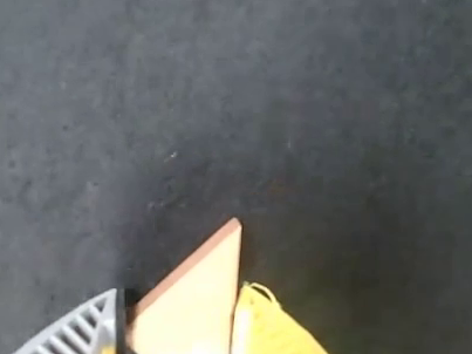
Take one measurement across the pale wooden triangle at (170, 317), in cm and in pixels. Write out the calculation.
True size ≈ 2.2 cm
Opposite edges: (134, 315), (232, 323)
Size in the image = √((232 - 134)² + (323 - 315)²) = 98 px
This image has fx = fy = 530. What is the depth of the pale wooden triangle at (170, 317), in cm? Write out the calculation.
Depth = focal length · true size / size in the image = 530 · 2.2 / 98 = 11.9 cm
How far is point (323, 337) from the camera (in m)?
0.12
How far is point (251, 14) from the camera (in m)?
0.09
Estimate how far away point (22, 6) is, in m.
0.09
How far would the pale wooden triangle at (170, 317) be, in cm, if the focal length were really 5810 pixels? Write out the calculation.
Depth = focal length · true size / size in the image = 5810 · 2.2 / 98 = 130.4 cm
